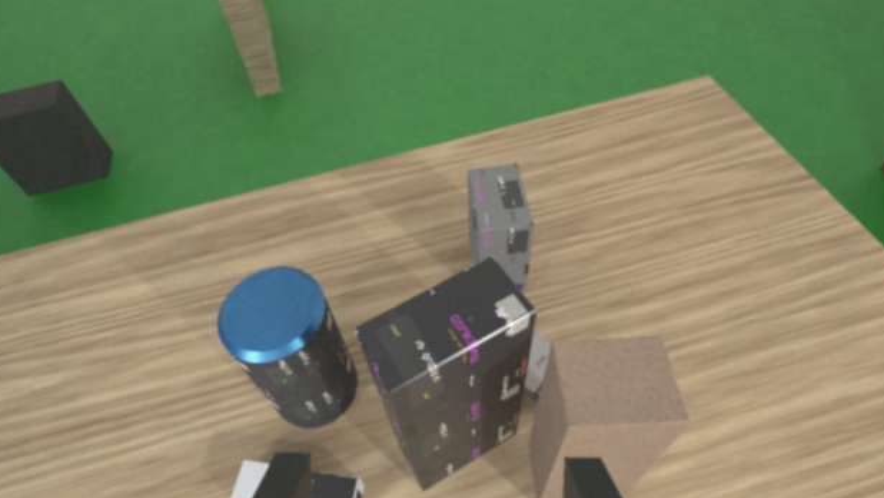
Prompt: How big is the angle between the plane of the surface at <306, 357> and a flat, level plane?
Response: Around 90 degrees

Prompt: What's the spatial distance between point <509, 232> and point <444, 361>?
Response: Around 7 in

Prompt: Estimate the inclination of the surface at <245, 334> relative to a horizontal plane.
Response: Around 0 degrees

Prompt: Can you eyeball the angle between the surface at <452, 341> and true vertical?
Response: Around 90 degrees

